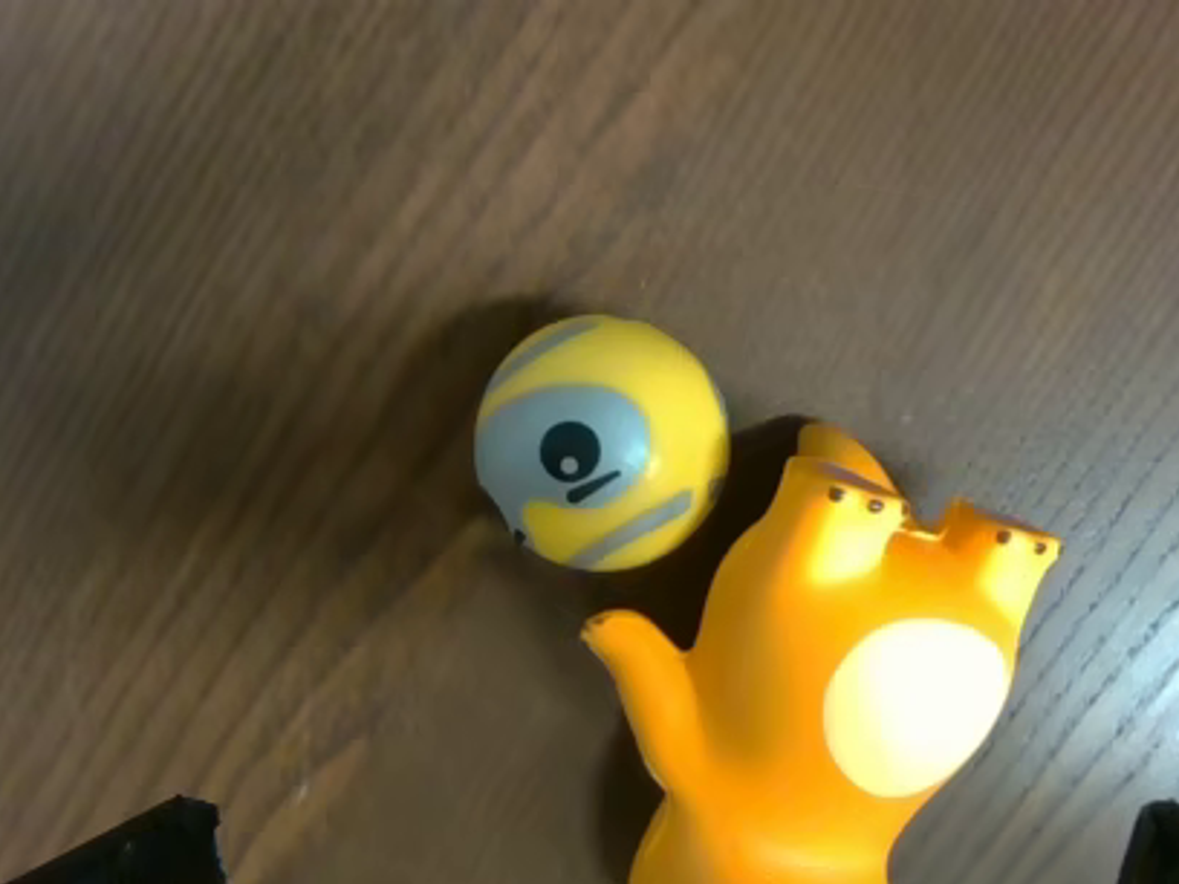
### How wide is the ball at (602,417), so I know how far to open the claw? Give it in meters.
0.055 m.

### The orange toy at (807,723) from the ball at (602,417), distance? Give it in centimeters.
7.4 cm.

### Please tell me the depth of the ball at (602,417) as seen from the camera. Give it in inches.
7.7 in.

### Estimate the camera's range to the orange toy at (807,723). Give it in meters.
0.182 m.

